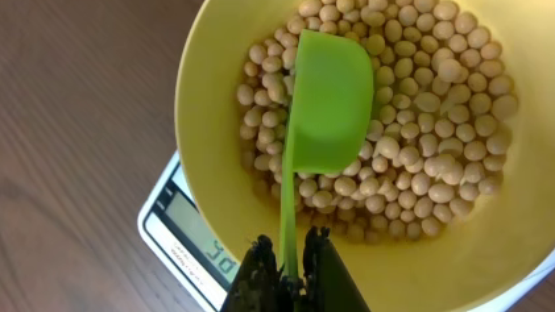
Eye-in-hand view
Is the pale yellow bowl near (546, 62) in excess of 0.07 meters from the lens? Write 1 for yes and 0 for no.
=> 1
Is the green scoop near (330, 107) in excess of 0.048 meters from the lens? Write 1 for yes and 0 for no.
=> 1
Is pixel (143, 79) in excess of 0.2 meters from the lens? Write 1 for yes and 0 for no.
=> 1
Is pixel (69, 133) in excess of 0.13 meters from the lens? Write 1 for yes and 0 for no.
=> 1
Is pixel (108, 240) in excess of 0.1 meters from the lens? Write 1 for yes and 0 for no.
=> 1
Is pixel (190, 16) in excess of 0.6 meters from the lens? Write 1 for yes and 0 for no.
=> 0
